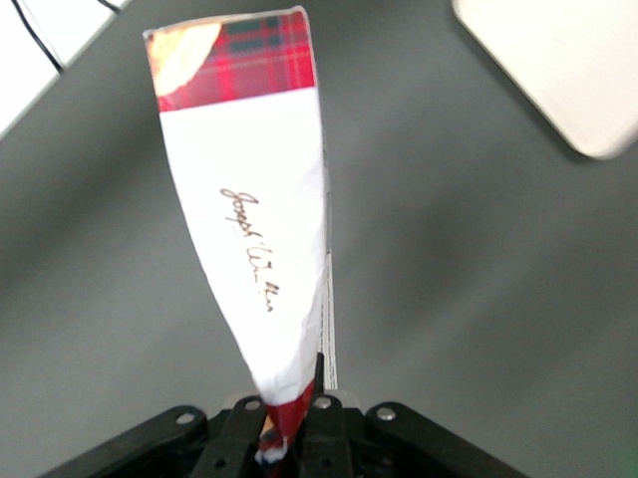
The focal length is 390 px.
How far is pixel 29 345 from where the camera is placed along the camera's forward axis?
1.603ft

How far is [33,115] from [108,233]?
15.6cm

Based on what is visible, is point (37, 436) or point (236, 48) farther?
point (37, 436)

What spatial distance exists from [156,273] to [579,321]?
541 mm

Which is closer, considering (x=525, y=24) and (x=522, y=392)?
(x=525, y=24)

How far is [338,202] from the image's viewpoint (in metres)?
0.466

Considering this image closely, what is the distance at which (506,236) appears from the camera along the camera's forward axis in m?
0.475

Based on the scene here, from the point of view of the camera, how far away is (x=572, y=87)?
445 mm

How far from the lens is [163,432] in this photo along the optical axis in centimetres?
10.2

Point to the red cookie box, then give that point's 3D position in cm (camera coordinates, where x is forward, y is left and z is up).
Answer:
[254,209], at (9.5, 1.7, 0.9)

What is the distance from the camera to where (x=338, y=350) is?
1.632 ft

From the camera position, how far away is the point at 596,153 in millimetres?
458

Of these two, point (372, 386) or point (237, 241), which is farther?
point (372, 386)

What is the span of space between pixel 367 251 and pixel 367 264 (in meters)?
0.016

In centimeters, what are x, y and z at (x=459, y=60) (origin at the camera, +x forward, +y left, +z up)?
(44.0, -15.7, 21.1)

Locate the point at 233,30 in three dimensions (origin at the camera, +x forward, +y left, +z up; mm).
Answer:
(90, 21, 50)

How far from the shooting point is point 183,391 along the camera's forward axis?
1.650 feet

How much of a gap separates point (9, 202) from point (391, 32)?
0.489 metres
